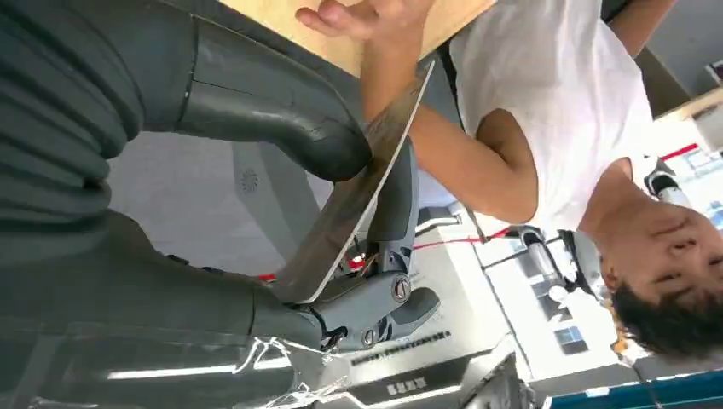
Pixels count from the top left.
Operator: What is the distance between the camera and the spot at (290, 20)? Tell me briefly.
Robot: 45 cm, roughly.
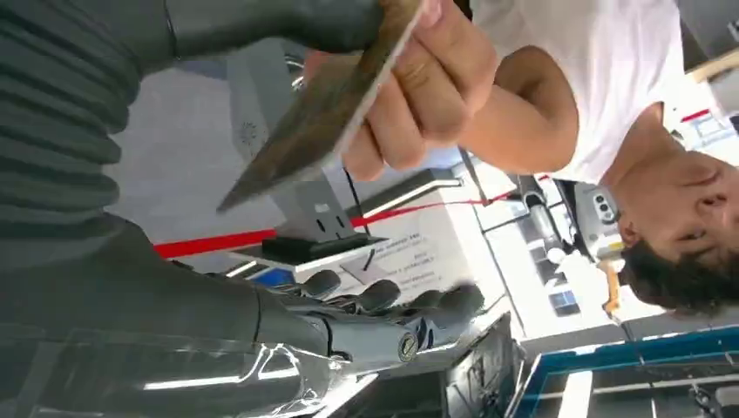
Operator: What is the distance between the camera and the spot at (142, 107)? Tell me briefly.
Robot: 177 cm, roughly.
